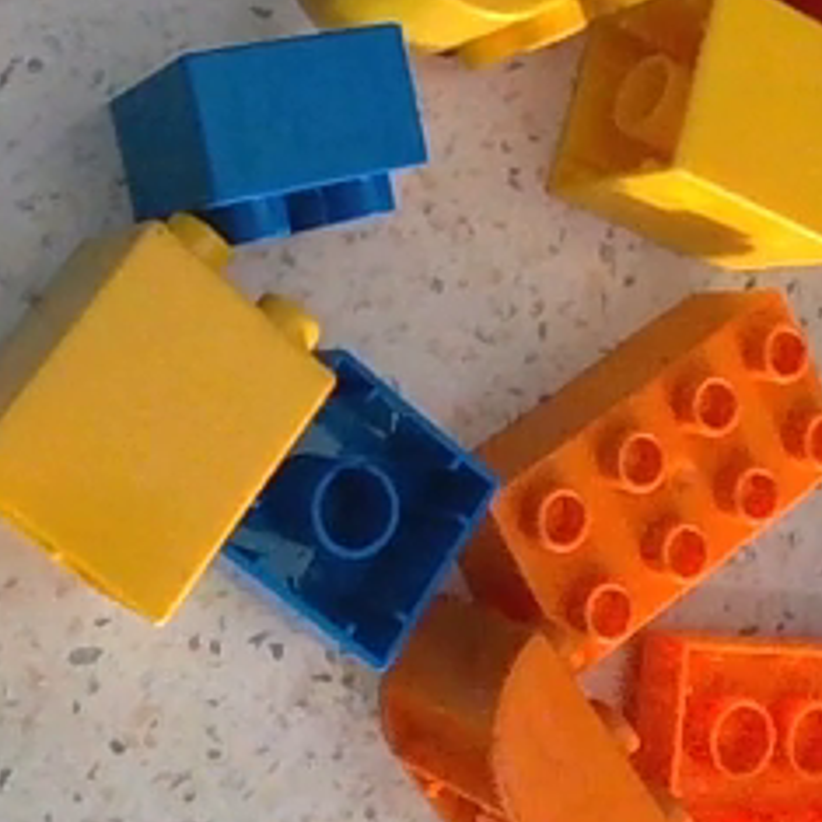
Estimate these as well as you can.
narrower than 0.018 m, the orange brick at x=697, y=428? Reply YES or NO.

NO

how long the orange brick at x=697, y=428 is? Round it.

6 cm

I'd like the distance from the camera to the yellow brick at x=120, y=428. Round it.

16 cm

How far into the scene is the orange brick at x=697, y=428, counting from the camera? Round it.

20 cm

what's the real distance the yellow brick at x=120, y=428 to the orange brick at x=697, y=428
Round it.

9 cm

